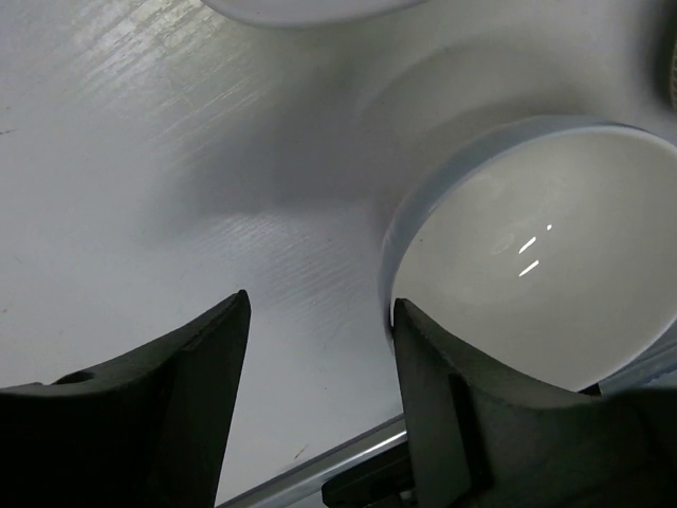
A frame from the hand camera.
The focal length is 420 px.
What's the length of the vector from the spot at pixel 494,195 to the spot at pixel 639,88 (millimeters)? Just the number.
80
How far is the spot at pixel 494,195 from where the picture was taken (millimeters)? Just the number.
180
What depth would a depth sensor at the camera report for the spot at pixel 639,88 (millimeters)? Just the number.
181
